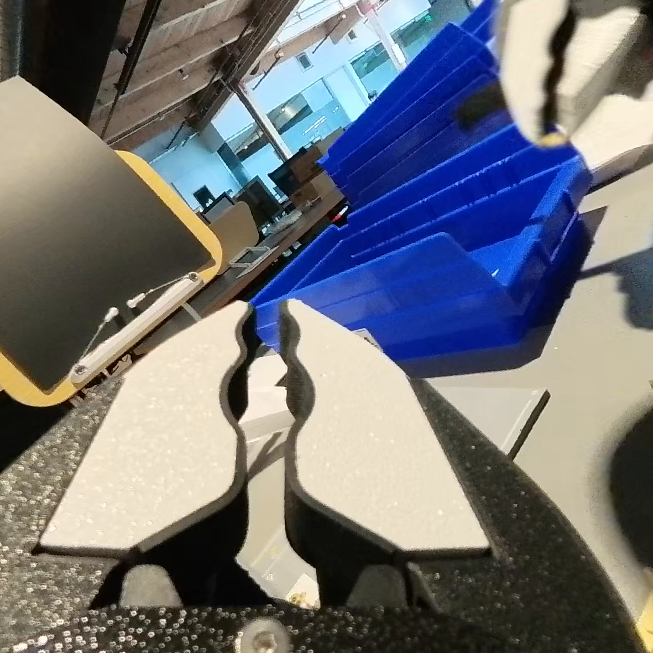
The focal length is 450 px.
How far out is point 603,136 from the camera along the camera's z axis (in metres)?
0.478

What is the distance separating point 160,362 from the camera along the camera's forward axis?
0.311ft

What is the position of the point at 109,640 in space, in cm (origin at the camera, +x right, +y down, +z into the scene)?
(-2.4, 3.5, 4.5)

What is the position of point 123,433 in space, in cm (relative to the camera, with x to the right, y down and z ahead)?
(-3.8, 2.0, 7.6)

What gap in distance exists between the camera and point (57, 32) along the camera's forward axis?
3.004m

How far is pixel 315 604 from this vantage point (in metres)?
0.237

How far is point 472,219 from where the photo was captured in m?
0.505

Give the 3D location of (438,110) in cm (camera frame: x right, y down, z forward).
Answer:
(14.3, -29.6, 65.1)

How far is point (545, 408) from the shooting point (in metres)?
0.272

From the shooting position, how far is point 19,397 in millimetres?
485

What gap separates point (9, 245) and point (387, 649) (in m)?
0.651

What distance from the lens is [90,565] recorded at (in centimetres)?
5.6

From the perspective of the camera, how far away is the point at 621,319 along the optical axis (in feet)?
0.985
